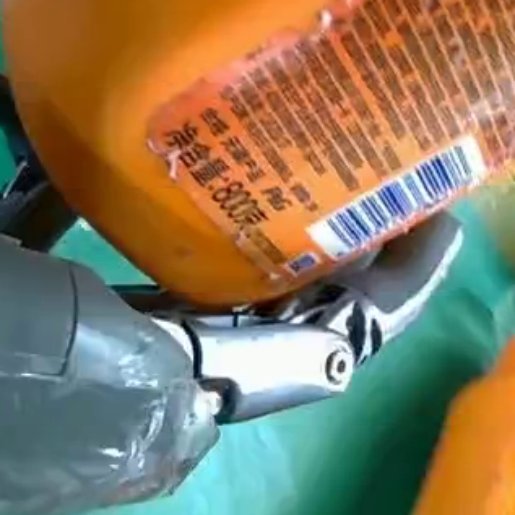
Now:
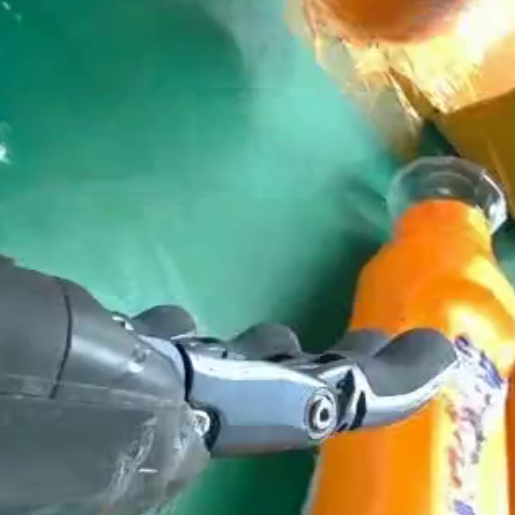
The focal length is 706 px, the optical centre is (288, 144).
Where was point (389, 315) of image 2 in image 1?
[482, 467]
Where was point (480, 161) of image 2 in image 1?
out of view
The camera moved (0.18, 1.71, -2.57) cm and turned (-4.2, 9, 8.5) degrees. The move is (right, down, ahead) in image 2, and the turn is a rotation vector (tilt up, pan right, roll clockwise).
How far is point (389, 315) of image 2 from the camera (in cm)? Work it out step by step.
Match in image 1: (482, 467)
Lens distortion: small
Without the rotation = (482, 467) rotated by (4.2, -9, -8.5) degrees = (402, 375)
Parallax in y = 375 − 315 = 60 px
Pixels from centre = 375 − 144 = 231 px
Depth = (focal length × move down − pixels from centre × move ahead) / parallax = (706 × 1.71 − 231 × (-2.57)) / 60 = (1207.26 − (-593.67)) / 60 = 1800.93 / 60 = 30.0 cm
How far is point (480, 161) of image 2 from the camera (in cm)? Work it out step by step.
Match in image 1: out of view, so can't triangulate
Estimated depth ≈ 48.4 cm
